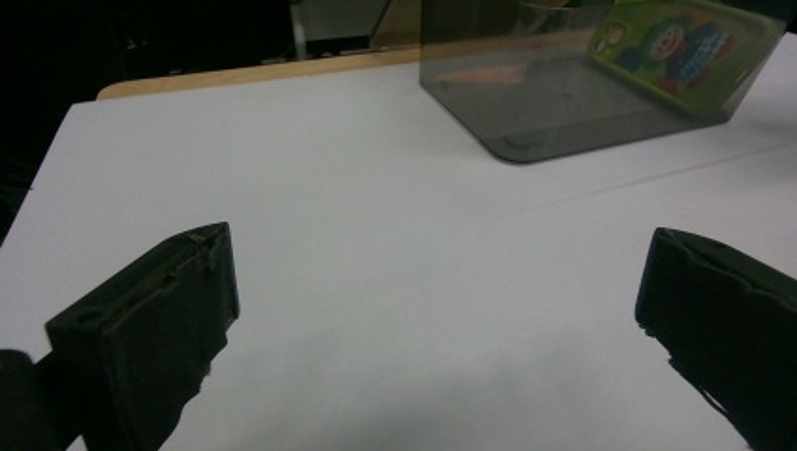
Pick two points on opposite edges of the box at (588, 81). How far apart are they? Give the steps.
Physical size ≈ 25.5 cm
Endpoints: (421, 81), (752, 81)
Apparent size = 752 − 421 = 331 px
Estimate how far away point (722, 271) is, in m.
0.068
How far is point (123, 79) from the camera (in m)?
1.163
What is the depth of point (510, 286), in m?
0.199
